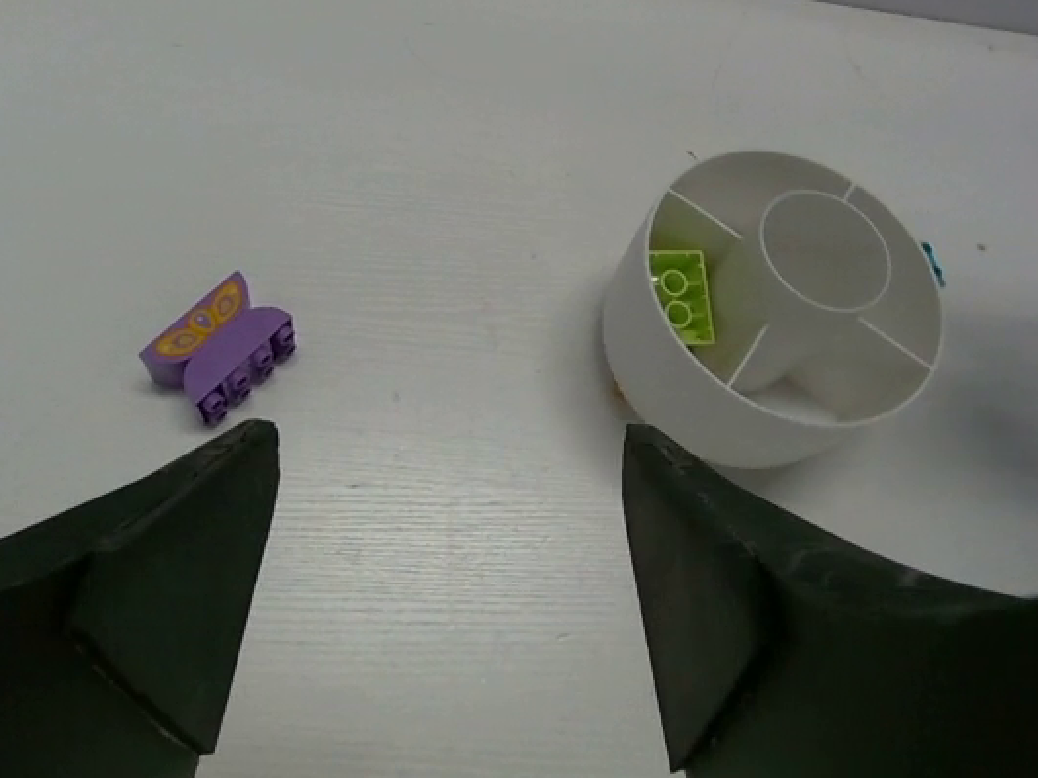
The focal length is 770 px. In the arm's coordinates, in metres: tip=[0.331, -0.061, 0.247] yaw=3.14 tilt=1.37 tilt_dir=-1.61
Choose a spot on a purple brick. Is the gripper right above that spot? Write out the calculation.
Purple brick: pixel (221, 350)
Where the gripper would land: (372, 620)
Offset right in the picture ≈ -0.081 m
Offset up in the picture ≈ 0.116 m
Picture right, in the arm's axes = (cos(yaw), sin(yaw)) = (cos(3.14), sin(3.14)) = (-1.000, 0.002)
Picture up, in the arm's axes = (-sin(yaw), cos(yaw)) = (-0.002, -1.000)
Move = offset right × picture right + offset up × picture up = -0.081 × (-1.000, 0.002) + 0.116 × (-0.002, -1.000) = (0.081, -0.116) m
Goal = tip + move = (0.331, -0.061) + (0.081, -0.116) = (0.412, -0.177) m
Length of the move = √(0.081² + (-0.116)²) = 0.141 m
Lined up (within 0.02 m)? 0.141 ≥ 0.02, so no
